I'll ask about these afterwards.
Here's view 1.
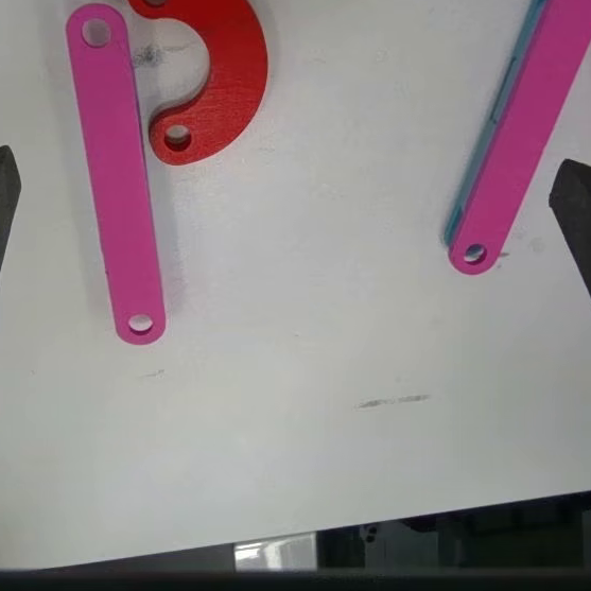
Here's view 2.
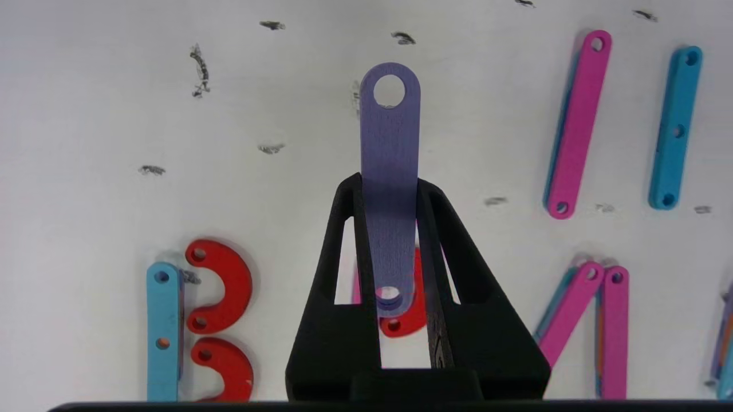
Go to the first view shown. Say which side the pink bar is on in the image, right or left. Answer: Left.
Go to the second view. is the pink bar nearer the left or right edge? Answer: Right.
